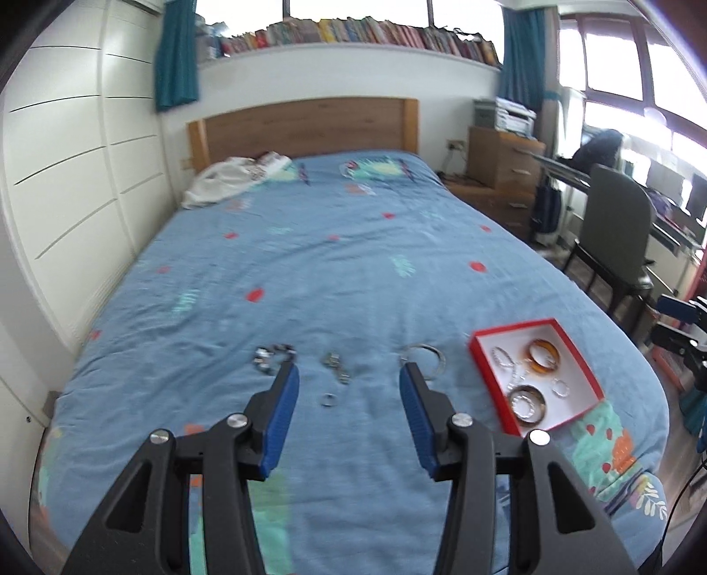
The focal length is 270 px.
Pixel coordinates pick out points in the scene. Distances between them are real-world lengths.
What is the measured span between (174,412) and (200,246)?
0.611 meters

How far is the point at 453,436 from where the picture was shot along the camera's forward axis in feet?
0.231

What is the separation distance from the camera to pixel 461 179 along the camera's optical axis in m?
1.740

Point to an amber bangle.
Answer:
(542,356)

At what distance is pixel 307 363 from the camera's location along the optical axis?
0.424 metres

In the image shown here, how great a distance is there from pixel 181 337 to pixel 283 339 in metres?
0.220

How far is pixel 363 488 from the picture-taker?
27.1 cm

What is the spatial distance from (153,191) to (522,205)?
2616 mm

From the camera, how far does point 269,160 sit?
1.298 m

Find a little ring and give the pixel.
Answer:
(328, 401)

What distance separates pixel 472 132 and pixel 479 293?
176.3 centimetres

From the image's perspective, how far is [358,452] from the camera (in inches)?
12.24

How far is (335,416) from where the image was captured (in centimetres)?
35.3

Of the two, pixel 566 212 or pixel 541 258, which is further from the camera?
pixel 566 212

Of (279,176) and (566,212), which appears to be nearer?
(279,176)

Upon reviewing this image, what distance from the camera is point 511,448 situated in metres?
0.062

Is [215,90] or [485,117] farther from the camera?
[485,117]

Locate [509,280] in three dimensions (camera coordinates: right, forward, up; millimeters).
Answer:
(396, 588, 42)

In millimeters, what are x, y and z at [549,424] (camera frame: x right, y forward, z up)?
(310, 300, -196)
